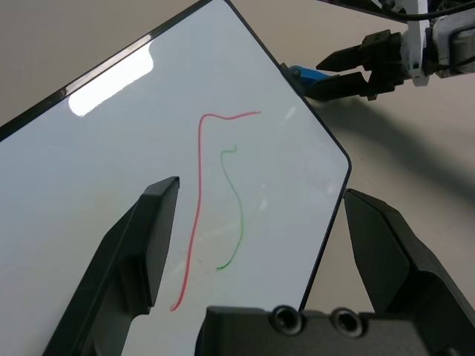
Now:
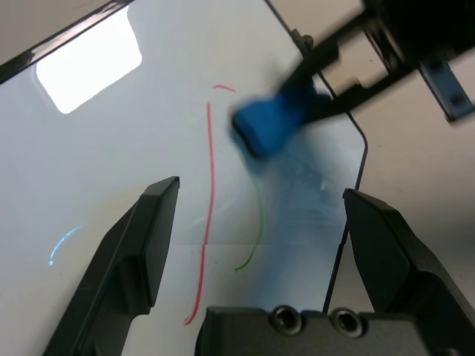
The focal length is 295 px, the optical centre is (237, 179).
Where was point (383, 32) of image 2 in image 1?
moved
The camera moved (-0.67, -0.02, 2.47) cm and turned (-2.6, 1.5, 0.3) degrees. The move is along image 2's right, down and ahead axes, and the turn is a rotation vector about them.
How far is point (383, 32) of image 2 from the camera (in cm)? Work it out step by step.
In image 1: it moved, so can't triangulate
Depth by eye ≈ 16.5 cm
